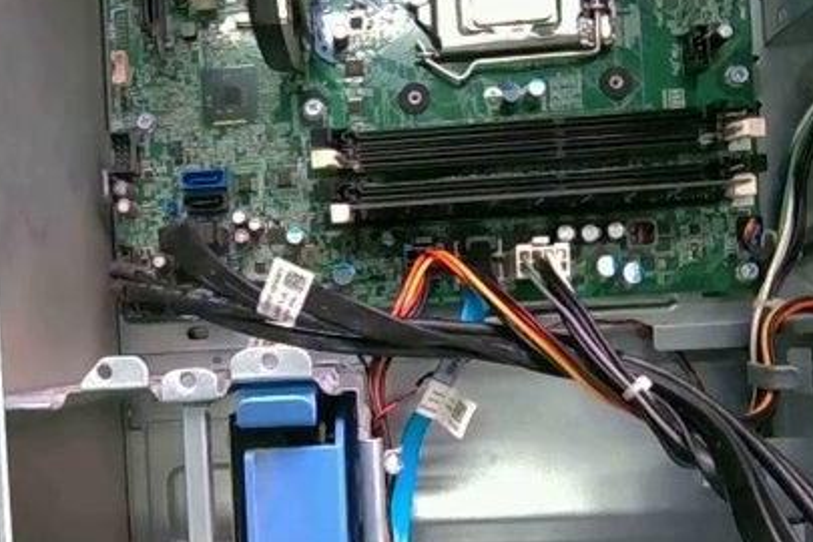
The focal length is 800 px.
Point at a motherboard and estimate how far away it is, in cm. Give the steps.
Location: (376, 59)
Opposite edges: (107, 81), (755, 81)
Size in the image = 755 − 107 = 648 px
Actual size ≈ 24.4 cm
Distance from the camera = focal length × actual size / size in the image = 800 × 24.4 / 648 = 30.1 cm
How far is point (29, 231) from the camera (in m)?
0.23
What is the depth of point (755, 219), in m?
0.28
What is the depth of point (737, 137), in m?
0.28
